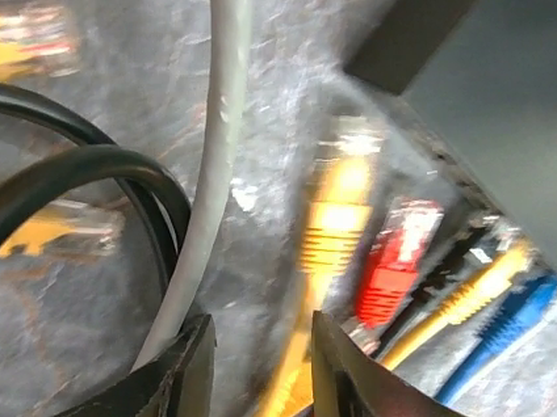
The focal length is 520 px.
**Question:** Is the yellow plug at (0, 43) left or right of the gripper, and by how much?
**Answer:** 4.8 centimetres to the left

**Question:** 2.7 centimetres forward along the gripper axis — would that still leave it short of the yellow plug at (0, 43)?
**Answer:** no

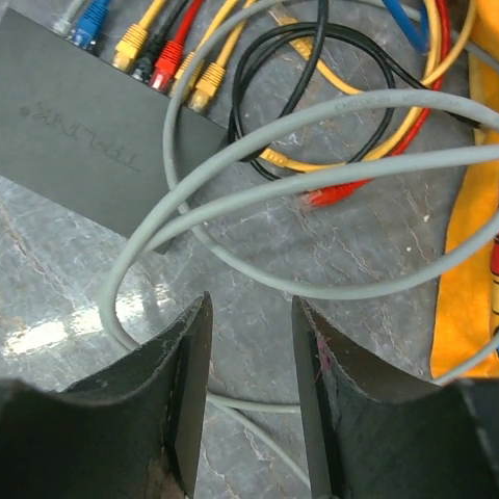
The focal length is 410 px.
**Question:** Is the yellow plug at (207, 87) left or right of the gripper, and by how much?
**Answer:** 3.2 centimetres to the left

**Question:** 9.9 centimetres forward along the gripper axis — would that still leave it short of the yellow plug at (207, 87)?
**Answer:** yes

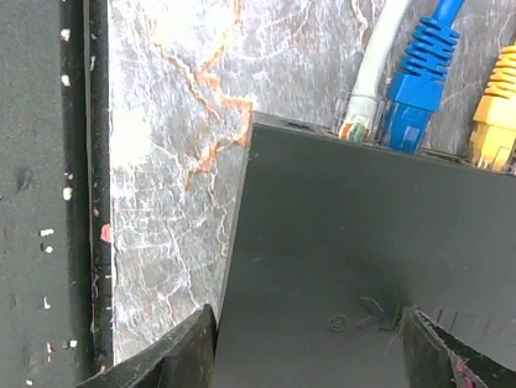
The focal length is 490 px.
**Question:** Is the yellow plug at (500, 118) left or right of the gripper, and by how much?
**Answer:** 5.8 centimetres to the right

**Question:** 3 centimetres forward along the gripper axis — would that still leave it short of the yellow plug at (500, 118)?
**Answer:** yes

